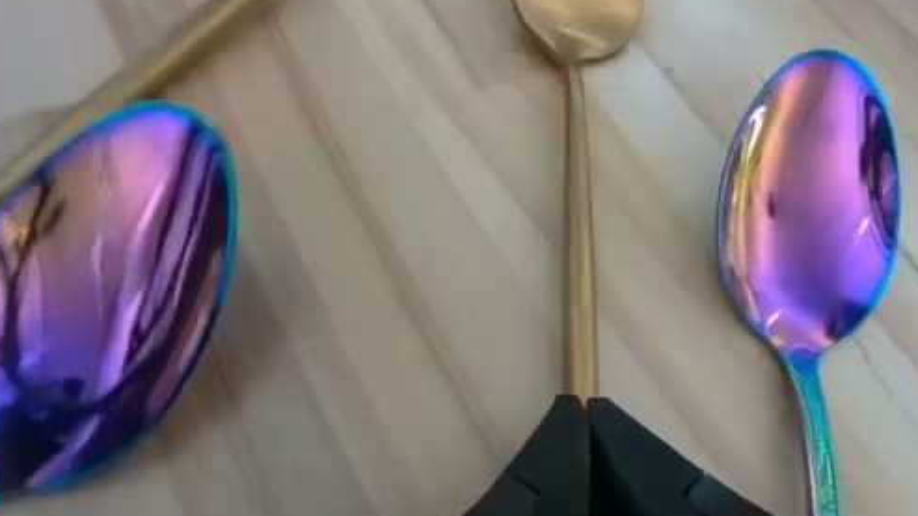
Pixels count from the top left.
- A horizontal scan of the image sees the gold spoon near (580, 12) before the iridescent purple spoon near (810, 192). At which edge, right or left, does the scan finish?
A) left
B) right
- B) right
- To close the horizontal gap between the iridescent purple spoon near (810, 192) and the gripper by moving only the gripper, should it be shifted right or left?
A) left
B) right
- B) right
